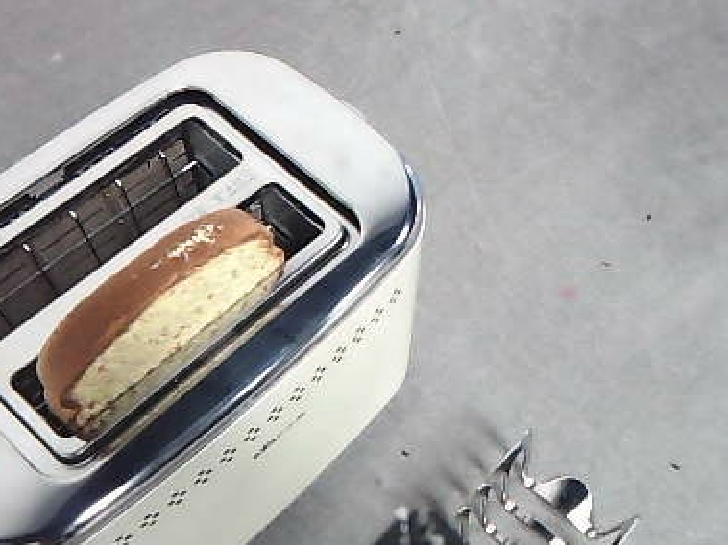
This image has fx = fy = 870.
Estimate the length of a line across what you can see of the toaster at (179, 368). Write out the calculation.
True size: about 21.0 cm
Edges: (8, 171), (291, 498)
Size in the image = sqrt((291 - 8)^2 + (498 - 171)^2) = 432 px
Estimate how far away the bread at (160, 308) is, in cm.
31.6
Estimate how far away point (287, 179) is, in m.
0.392
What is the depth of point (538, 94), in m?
0.655
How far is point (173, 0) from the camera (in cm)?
66.9
